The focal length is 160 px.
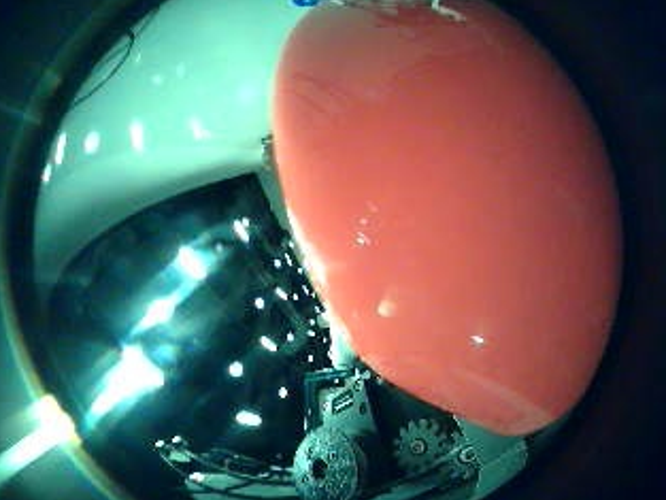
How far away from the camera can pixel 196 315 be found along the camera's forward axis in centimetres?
236.6

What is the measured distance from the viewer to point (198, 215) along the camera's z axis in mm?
2939

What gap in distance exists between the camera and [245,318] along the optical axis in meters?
3.46

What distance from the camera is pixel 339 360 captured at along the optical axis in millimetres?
508

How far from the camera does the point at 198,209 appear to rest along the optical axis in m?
2.96

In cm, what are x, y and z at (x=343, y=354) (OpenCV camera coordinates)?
(3.8, 35.6, 49.5)

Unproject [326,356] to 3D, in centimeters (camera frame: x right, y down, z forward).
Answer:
(-25.6, 471.0, 636.8)

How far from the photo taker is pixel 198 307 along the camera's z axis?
97.11 inches

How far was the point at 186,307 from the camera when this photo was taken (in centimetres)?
221.5

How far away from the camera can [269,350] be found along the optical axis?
364.8 cm

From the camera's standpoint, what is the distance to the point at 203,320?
2.46 m
